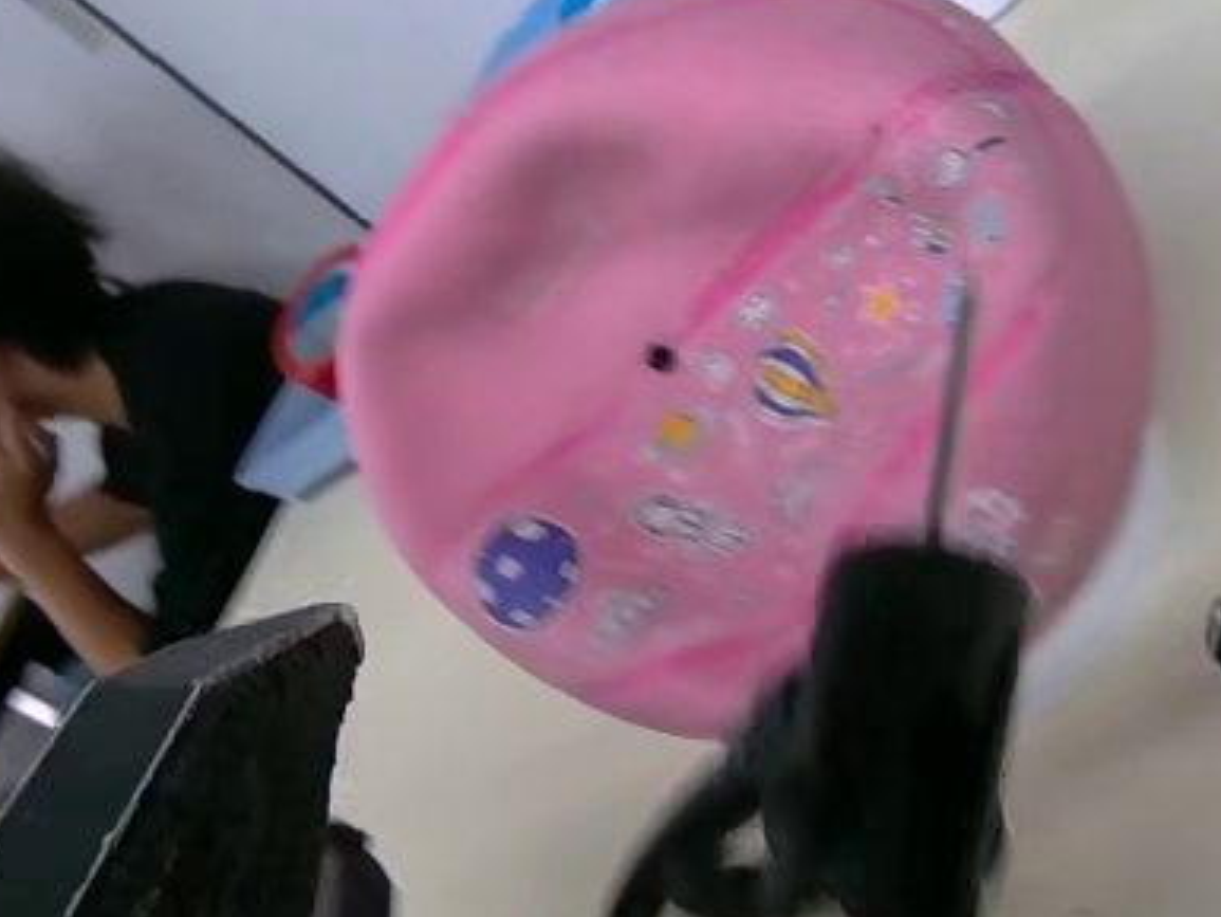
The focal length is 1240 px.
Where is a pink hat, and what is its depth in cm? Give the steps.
Location: (645, 350)
Edges: (367, 473), (1125, 200)
Span in pixels = √((1125 - 367)² + (473 - 200)²) = 806 px
Actual span ≈ 16.9 cm
Depth = focal length × actual span / span in pixels = 1240 × 16.9 / 806 = 26.0 cm
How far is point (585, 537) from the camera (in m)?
0.268
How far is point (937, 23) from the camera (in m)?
0.227
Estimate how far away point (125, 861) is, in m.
0.063
